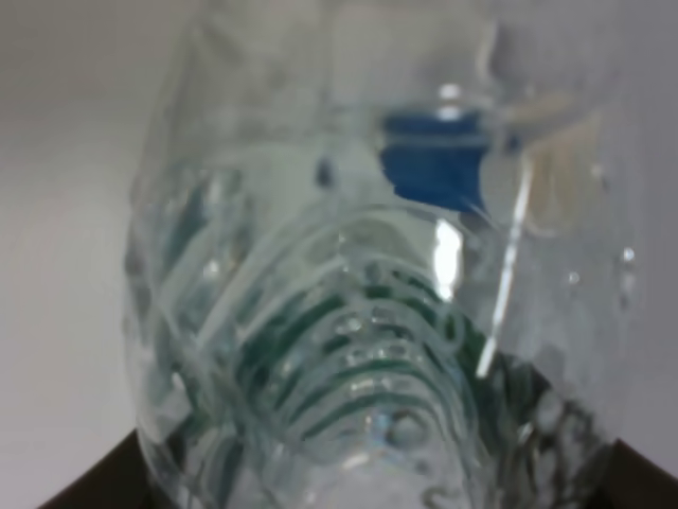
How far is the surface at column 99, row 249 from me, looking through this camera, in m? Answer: 0.198 meters
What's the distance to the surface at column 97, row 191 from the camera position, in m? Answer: 0.191 meters
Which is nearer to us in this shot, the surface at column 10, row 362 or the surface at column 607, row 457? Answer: The surface at column 607, row 457
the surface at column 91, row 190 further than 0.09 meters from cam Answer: Yes
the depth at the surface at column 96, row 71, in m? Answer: 0.173 meters
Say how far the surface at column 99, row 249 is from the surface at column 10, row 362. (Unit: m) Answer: 0.041 meters
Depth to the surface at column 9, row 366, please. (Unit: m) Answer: 0.192 meters
